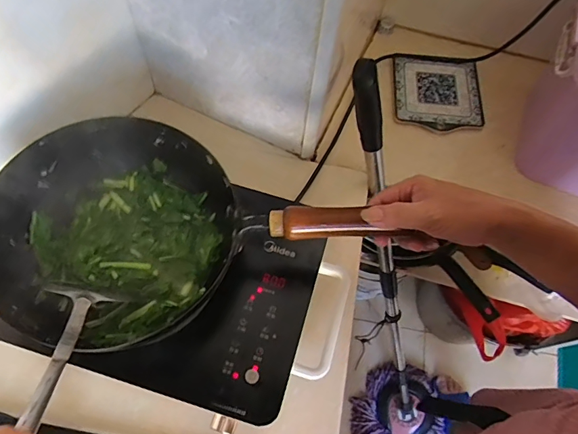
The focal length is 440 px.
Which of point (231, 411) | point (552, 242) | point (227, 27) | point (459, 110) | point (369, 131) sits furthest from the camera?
point (459, 110)

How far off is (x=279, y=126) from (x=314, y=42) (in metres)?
0.174

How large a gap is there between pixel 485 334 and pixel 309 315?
0.725 m

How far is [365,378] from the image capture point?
1.349 m

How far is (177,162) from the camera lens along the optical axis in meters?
0.545

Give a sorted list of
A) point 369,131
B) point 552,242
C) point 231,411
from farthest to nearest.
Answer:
point 369,131
point 231,411
point 552,242

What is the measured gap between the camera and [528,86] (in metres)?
0.756

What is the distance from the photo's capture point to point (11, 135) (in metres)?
0.533

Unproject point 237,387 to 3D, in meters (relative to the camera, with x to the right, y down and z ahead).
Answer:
(-0.057, 0.188, 0.479)

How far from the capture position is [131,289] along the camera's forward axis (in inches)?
19.47

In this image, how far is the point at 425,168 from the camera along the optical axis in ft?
2.316

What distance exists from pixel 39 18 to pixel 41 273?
0.281 meters

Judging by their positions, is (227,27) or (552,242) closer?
(552,242)

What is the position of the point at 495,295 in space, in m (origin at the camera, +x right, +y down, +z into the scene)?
(0.490, 0.187, 1.043)

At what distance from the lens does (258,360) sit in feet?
1.608

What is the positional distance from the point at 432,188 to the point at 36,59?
465 millimetres

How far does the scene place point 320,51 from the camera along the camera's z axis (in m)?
0.492

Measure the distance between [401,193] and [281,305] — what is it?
0.196m

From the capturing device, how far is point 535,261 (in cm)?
42.3

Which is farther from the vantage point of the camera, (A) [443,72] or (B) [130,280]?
(A) [443,72]

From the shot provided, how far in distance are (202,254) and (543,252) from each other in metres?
0.356

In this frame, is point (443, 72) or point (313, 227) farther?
point (443, 72)

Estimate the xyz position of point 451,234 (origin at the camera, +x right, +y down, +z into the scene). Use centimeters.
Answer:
(15.7, 1.7, 42.5)
